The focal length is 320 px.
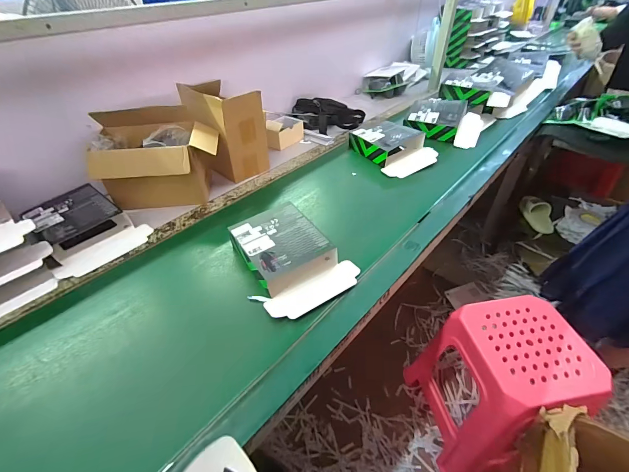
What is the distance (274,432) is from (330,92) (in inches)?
66.80

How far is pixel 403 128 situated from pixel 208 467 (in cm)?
102.8

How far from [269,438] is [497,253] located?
55.65 inches

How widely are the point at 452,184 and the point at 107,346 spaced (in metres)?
0.89

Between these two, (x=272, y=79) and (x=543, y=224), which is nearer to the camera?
(x=543, y=224)

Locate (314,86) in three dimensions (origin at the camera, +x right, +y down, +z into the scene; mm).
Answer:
(-1, -850, 1822)

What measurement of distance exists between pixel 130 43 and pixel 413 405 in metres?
1.80

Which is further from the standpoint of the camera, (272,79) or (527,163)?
(272,79)

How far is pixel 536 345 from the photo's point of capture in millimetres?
851

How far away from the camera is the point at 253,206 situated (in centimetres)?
84.9

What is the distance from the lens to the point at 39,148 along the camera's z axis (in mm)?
1131

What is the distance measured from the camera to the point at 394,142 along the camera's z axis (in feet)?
3.18

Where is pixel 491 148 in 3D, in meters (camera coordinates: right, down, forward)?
(0.591, -0.294, 1.069)

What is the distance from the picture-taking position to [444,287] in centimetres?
162.4

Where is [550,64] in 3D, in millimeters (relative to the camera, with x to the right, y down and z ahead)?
(1284, -935, 1740)

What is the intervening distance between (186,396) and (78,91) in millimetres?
1195

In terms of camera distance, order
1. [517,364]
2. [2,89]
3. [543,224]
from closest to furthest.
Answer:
[517,364], [2,89], [543,224]

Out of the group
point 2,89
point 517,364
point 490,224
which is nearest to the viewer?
point 517,364

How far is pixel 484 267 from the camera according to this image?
171.4 cm

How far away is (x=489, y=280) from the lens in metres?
1.69

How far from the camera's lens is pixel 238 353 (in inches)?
25.75

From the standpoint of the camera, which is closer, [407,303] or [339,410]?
[339,410]

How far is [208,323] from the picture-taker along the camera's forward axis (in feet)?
2.12
